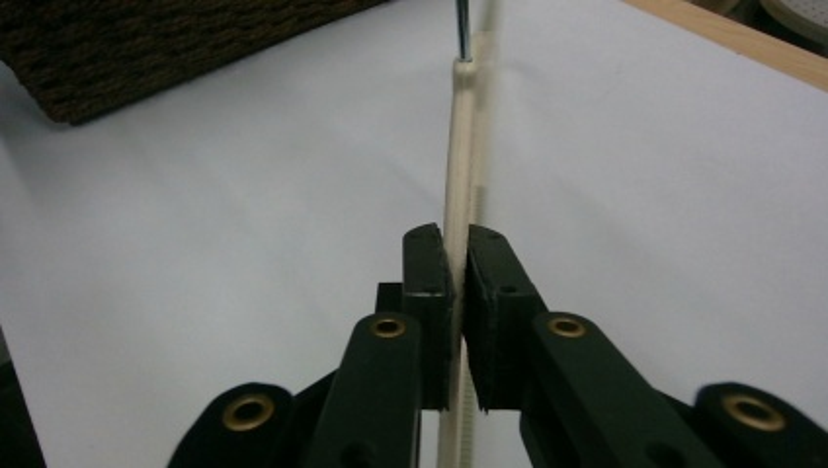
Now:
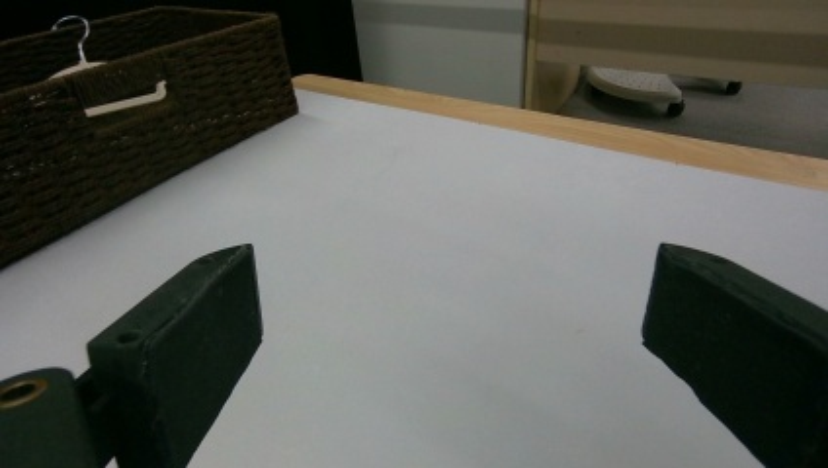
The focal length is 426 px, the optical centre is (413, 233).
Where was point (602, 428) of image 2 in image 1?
out of view
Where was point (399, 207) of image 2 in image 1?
[634, 161]
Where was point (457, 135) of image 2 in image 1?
[705, 65]
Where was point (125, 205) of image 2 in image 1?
[259, 56]
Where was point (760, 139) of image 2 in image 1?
out of view
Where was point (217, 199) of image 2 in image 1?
[379, 80]
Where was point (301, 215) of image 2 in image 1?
[497, 136]
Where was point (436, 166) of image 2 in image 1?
[681, 108]
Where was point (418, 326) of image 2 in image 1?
[684, 366]
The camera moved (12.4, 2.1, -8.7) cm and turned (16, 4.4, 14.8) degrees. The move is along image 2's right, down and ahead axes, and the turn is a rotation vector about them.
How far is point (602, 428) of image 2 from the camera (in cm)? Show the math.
Same point in image 1: out of view, so can't triangulate
Depth ≈ 20.7 cm
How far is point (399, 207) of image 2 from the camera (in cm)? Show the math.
Same point in image 1: (634, 161)
Lens distortion: small
With the camera's turn undone = (634, 161) rotated by (-16, -4.4, -14.8) degrees = (580, 233)
Shift in x = 580 − 399 = 181 px
Pixels from centre = 580 − 413 = 167 px
Depth = (focal length × move right − pixels from centre × move ahead) / shift = (426 × 12.4 − 167 × (-8.7)) / 181 = (5282.4 − (-1452.9)) / 181 = 6735.3 / 181 = 37.2 cm
